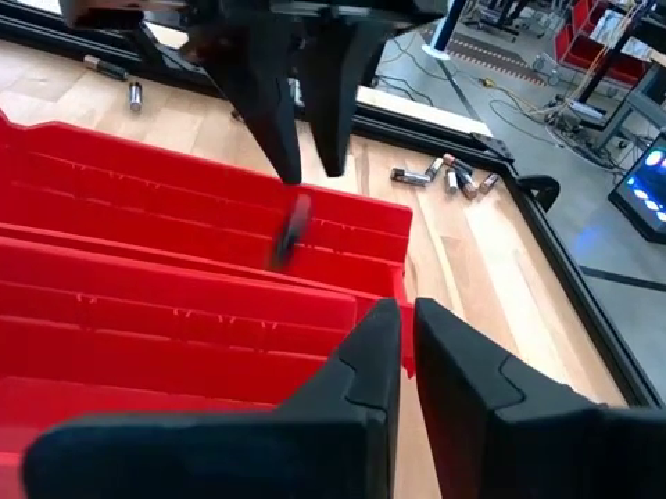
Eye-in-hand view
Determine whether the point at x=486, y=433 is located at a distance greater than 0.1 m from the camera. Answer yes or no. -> no
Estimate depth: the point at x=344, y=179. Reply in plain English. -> It's about 0.5 m away.
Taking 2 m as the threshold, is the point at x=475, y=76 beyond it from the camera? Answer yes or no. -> yes
